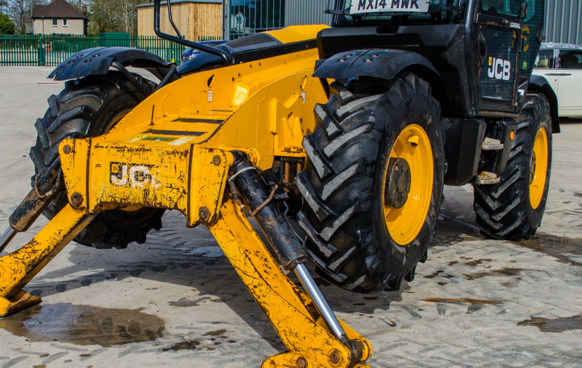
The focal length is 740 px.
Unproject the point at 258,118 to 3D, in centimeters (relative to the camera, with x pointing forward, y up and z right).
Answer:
(464, 41, -20)

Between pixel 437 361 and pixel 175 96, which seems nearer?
pixel 437 361

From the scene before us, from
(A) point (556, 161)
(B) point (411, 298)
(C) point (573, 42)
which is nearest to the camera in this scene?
(B) point (411, 298)

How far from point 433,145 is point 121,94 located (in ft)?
7.22

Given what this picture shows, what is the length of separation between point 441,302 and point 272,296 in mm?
1595

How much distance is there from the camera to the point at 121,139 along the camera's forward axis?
436cm

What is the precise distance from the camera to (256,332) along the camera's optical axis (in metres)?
4.29

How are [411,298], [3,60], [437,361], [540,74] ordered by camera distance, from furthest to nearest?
[3,60] → [540,74] → [411,298] → [437,361]

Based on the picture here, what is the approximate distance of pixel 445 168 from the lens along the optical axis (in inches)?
206

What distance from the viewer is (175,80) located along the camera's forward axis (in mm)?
5177

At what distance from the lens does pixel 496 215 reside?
21.6 ft

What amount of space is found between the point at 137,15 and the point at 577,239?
2364 inches

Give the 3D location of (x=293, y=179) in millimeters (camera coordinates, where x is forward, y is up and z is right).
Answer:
(5100, 30, 20)

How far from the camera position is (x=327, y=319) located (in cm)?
367

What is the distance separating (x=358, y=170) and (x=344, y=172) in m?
0.08

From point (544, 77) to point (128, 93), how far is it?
12861mm

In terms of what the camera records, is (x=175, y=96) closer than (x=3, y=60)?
Yes

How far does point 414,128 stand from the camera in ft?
15.2

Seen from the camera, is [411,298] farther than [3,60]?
No

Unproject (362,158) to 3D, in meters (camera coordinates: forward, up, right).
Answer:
(4.00, 0.14, 0.39)

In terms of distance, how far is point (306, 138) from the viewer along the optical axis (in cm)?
416

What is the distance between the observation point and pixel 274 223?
12.7ft

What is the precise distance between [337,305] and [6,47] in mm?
38020
